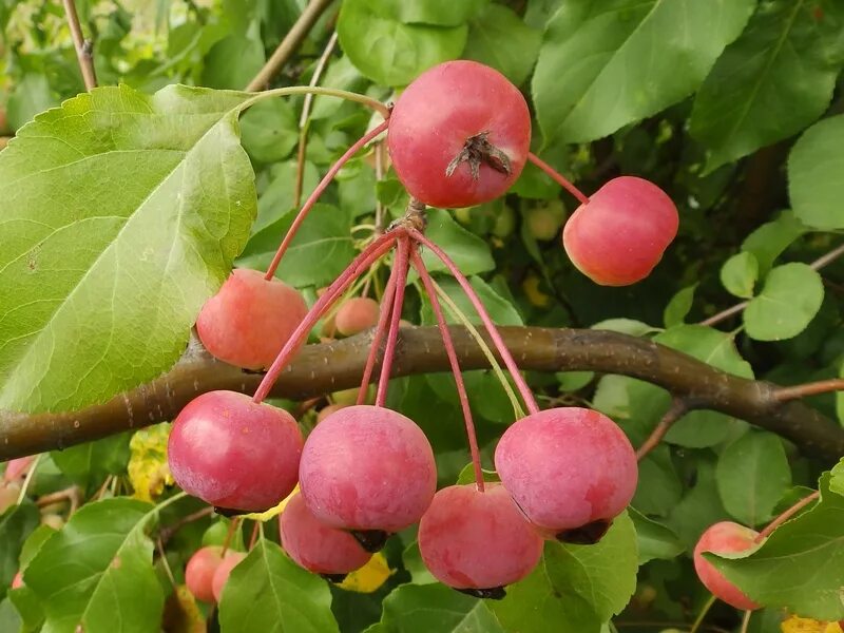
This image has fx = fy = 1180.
Prompt: What would you say the width of the pink crabapple fruit at column 459, row 135 is in mm?
Response: I'd say 24 mm.

Prompt: Camera distance of the apple stem at column 453, row 363 in mm?
Response: Depth: 212 mm.

Prompt: What length does the apple stem at column 453, row 363 have in mm?
Response: It comes to about 45 mm.

Prompt: Calculate the distance from the fruit calyx at column 480, row 156 to the pink crabapple fruit at column 459, row 135. Report lengths in mm.
Response: Looks like 5 mm.

